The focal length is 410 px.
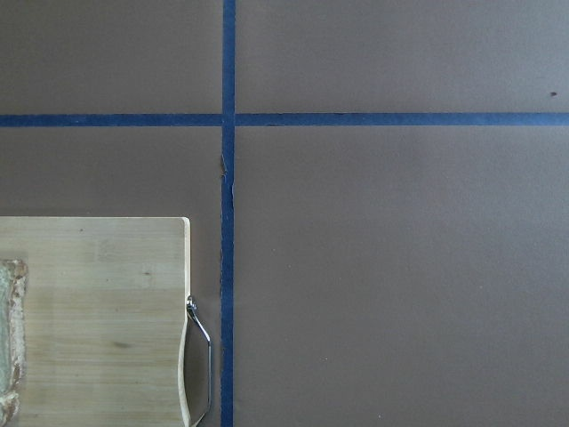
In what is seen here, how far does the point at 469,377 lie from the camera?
0.331 meters

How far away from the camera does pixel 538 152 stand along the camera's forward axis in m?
0.332

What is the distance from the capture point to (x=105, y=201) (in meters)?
0.335

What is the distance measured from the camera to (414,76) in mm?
333

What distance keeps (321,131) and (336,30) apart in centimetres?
8.3

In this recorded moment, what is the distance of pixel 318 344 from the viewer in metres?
0.333

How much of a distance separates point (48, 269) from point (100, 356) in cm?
8.0

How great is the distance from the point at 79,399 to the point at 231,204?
0.193 metres

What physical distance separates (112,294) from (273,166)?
16.1 cm

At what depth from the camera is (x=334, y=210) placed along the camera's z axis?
334 mm

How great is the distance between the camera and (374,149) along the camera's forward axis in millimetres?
333

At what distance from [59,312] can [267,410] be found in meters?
0.182

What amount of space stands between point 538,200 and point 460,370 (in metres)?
0.151

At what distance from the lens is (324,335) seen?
333mm

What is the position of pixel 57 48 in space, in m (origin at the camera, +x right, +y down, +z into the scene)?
(-0.188, -0.135, 0.337)

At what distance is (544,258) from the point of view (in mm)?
331

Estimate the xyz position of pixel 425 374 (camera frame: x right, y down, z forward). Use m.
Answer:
(0.113, 0.131, 0.332)

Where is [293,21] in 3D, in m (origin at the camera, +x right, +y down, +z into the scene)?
(0.007, -0.155, 0.335)
